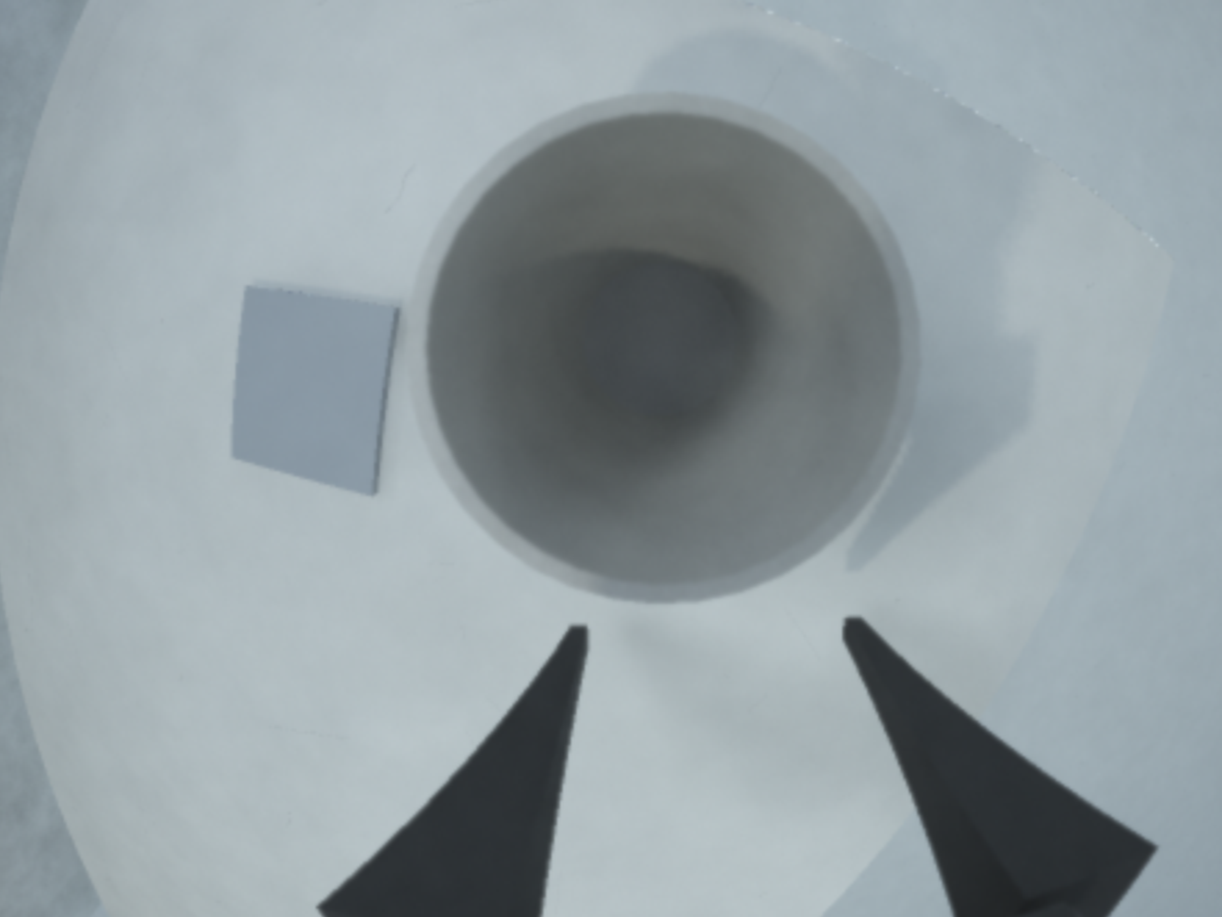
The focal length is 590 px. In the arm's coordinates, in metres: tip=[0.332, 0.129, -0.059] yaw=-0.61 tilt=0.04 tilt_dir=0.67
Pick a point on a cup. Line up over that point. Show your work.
Cup: at (660, 364)
Going straight down, the gripper lands at: (711, 600)
Gap right in the picture ≈ -0.015 m
Gap up in the picture ≈ 0.075 m
Picture right, in the arm's axes = (cos(yaw), sin(yaw)) = (cos(-0.61), sin(-0.61)) = (0.820, -0.573)
Picture up, in the arm's axes = (-sin(yaw), cos(yaw)) = (0.573, 0.820)
Move = gap right × picture right + gap up × picture up = -0.015 × (0.820, -0.573) + 0.075 × (0.573, 0.820) = (0.031, 0.070) m
New position = tip + move = (0.332, 0.129) + (0.031, 0.070) = (0.363, 0.199) m
Length of the move = √(0.031² + 0.070²) = 0.077 m
Lined up already (within 0.02 m)? 0.077 ≥ 0.02, so no
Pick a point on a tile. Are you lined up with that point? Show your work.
Tile: at (314, 386)
Going straight down, the gripper lands at: (711, 600)
Gap right in the picture ≈ -0.124 m
Gap up in the picture ≈ 0.073 m
Picture right, in the arm's axes = (cos(yaw), sin(yaw)) = (cos(-0.61), sin(-0.61)) = (0.820, -0.573)
Picture up, in the arm's axes = (-sin(yaw), cos(yaw)) = (0.573, 0.820)
Move = gap right × picture right + gap up × picture up = -0.124 × (0.820, -0.573) + 0.073 × (0.573, 0.820) = (-0.060, 0.131) m
New position = tip + move = (0.332, 0.129) + (-0.060, 0.131) = (0.272, 0.260) m
Length of the move = √((-0.060)² + 0.131²) = 0.144 m
Lined up (within 0.02 m)? 0.144 ≥ 0.02, so no
